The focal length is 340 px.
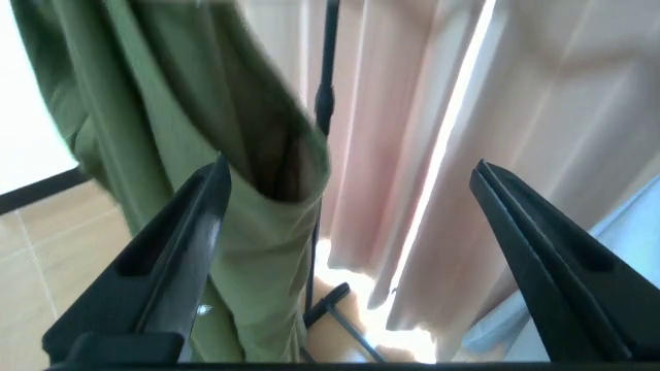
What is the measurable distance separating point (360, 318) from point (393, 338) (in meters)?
0.116

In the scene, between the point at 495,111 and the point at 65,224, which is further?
the point at 65,224

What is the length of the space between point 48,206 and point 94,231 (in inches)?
11.70

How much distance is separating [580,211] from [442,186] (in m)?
0.207

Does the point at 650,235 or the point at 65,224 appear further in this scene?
the point at 65,224

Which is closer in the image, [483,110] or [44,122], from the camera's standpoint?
[483,110]

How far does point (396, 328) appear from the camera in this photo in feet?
3.371

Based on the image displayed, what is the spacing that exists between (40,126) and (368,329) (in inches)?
60.81

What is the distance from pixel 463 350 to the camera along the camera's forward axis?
82.1 centimetres

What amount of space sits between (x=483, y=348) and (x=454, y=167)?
45.7 cm

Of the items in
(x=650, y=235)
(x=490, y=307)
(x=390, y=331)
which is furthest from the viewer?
(x=390, y=331)

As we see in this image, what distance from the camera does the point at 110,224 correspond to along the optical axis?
1.397 m

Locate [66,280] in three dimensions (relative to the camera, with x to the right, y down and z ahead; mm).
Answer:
(-952, 352, 1212)

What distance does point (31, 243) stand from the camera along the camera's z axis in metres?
1.325

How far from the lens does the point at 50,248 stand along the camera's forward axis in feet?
4.299

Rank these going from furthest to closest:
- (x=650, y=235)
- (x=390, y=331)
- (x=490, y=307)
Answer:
(x=390, y=331) → (x=490, y=307) → (x=650, y=235)

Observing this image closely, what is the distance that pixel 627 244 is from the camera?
0.422 m

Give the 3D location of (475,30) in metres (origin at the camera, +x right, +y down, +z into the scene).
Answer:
(0.194, -0.201, 0.429)

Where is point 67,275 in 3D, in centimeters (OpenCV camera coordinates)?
(-95.9, 33.7, 122.6)

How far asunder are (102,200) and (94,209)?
5.5 centimetres

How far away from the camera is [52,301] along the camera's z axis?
115.2 cm

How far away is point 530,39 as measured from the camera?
39.9 centimetres

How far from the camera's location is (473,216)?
24.56 inches
